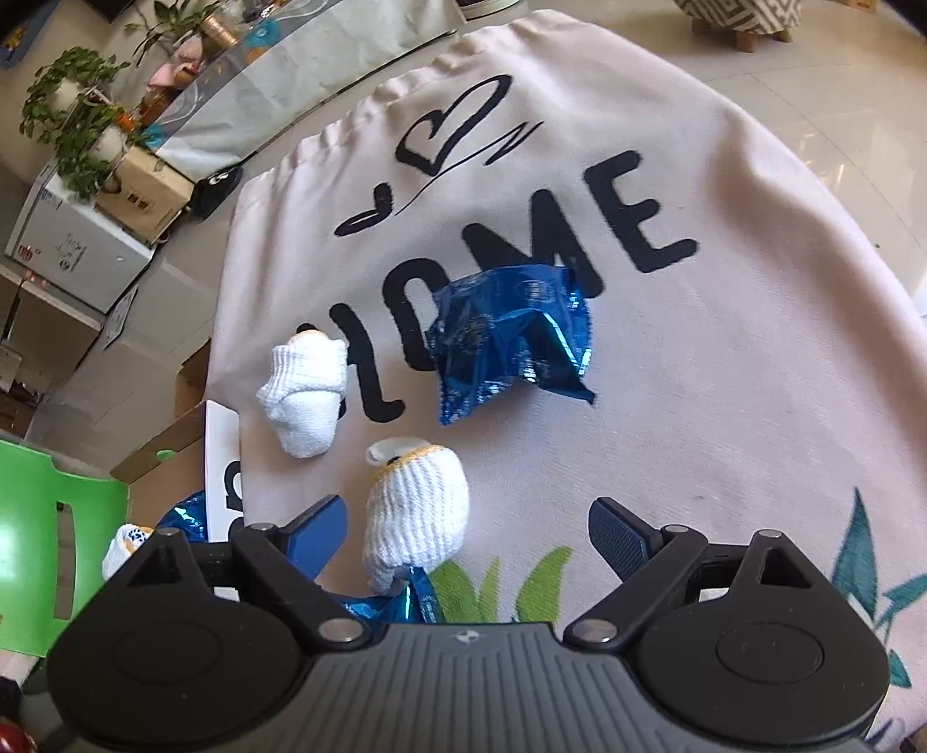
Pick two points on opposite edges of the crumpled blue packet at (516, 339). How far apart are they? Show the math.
True span ≈ 8.0 cm
Edge pixels: (429, 352), (591, 329)
Span in pixels = sqrt((591 - 429)^2 + (352 - 329)^2) = 164 px
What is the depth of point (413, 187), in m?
0.274
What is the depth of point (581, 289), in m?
0.239
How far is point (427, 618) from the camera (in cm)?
17.3
